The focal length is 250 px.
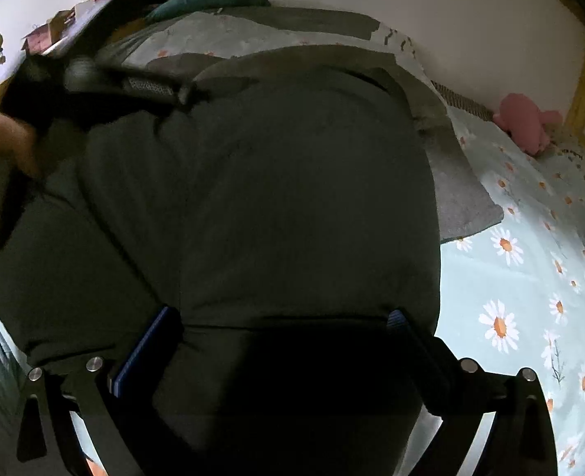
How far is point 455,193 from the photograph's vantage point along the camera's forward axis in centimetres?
28.6

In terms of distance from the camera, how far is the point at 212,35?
561 mm

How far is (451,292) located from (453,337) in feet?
0.148

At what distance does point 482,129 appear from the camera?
63.0 centimetres

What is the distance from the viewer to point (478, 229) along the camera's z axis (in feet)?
0.826

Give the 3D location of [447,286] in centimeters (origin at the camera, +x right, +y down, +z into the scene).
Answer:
(14.9, 4.5, 20.7)

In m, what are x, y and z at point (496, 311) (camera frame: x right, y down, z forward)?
(0.212, 0.073, 0.189)

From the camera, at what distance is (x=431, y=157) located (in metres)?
0.324

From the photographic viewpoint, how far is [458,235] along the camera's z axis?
24.2cm

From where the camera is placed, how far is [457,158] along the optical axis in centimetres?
33.7

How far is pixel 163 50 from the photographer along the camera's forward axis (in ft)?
1.632

